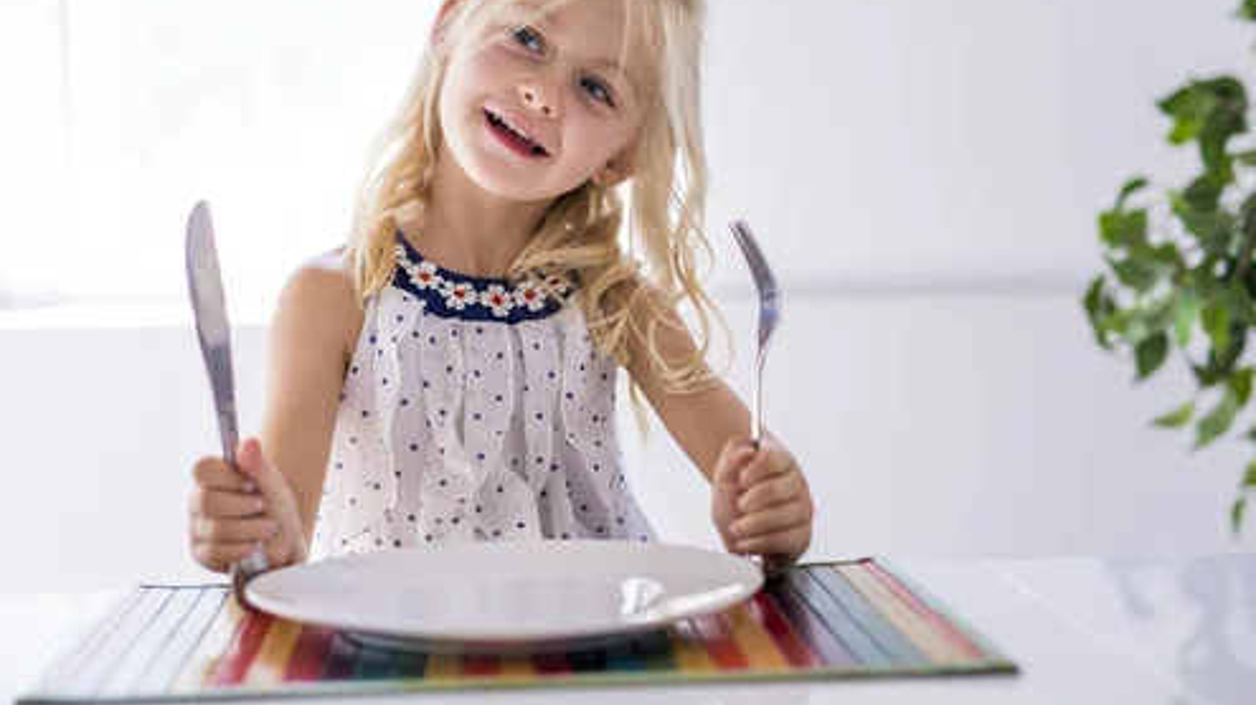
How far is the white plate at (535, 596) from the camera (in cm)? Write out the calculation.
Edge pixels: (245, 596), (753, 596)
True size ≈ 24.6 cm
Apparent size = 753 - 245 = 508 px
Focal length ≈ 1850 px
Distance from the camera = focal length × true size / apparent size = 1850 × 24.6 / 508 = 89.6 cm
